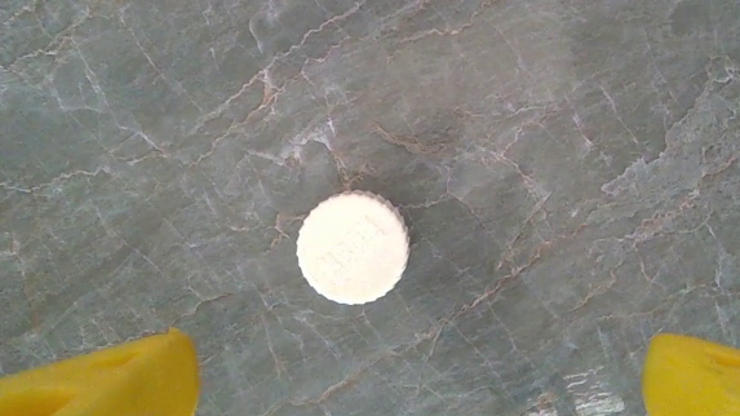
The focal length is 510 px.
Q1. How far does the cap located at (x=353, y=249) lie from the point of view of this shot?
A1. The camera is 18.5 centimeters from the cap located at (x=353, y=249).

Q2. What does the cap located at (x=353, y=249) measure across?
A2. 4.2 centimeters, roughly.

